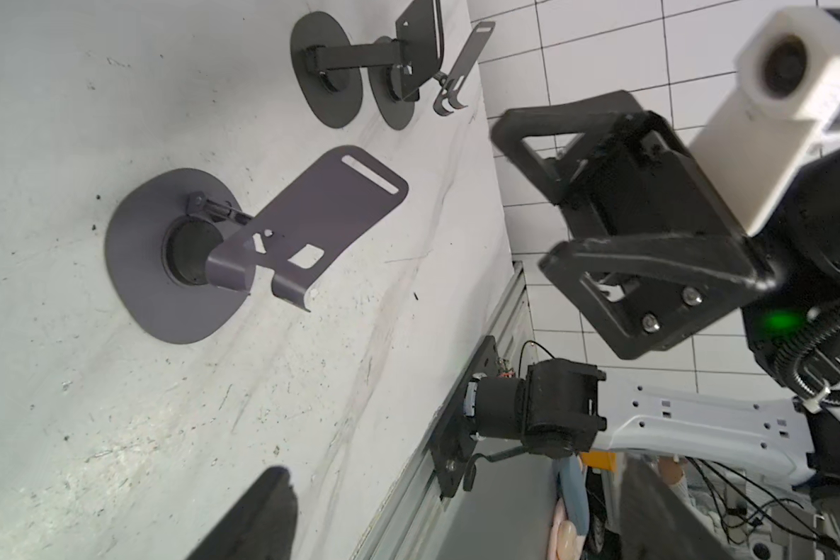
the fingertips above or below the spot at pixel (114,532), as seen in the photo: Above.
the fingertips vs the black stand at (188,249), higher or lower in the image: Lower.
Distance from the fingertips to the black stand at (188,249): 21.0 cm.
